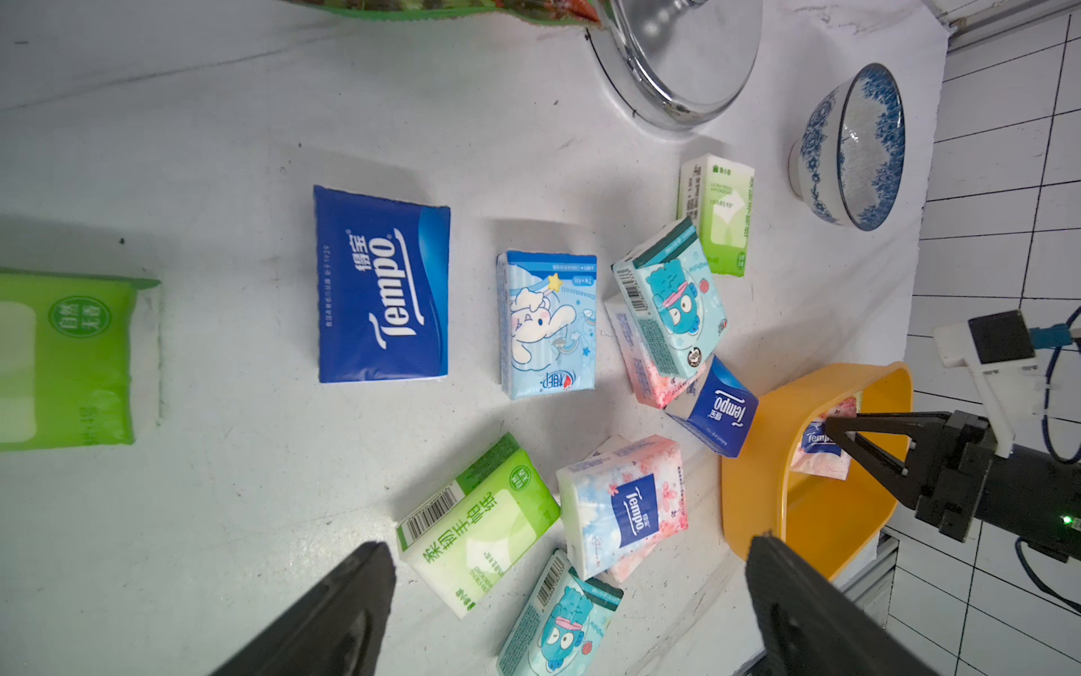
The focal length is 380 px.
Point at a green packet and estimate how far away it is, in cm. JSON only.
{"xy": [478, 524], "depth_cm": 19.3}
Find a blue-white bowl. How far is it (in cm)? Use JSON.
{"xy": [861, 163], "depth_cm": 33.9}
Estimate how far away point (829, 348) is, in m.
0.423
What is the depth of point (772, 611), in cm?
8.4
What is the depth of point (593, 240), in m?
0.243
